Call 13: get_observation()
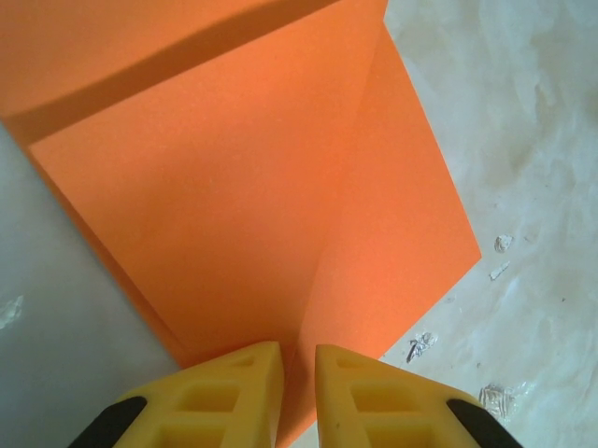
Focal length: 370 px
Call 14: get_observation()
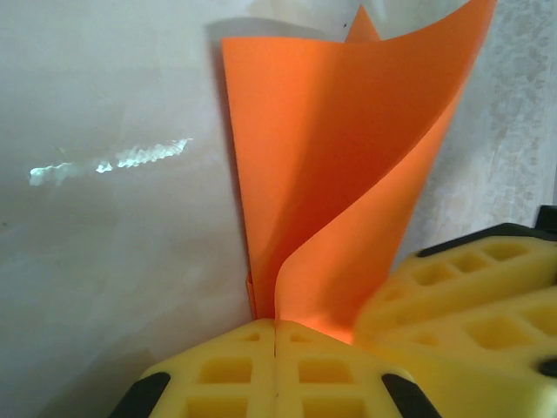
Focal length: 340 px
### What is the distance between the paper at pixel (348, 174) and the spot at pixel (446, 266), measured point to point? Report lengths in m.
Approx. 0.036 metres

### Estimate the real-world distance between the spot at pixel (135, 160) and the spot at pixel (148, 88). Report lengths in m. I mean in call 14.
Approx. 0.014 metres

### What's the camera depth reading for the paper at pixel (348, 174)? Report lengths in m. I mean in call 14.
Approx. 0.094 metres

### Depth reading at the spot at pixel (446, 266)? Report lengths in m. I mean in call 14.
Approx. 0.091 metres

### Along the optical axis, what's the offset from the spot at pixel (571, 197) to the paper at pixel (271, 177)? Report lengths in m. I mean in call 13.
Approx. -0.061 metres

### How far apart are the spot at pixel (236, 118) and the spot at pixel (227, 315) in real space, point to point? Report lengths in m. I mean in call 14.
Approx. 0.048 metres

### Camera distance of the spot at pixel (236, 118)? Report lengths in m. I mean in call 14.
Approx. 0.078 metres

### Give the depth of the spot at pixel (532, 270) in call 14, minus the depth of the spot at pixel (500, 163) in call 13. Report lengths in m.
-0.050 metres

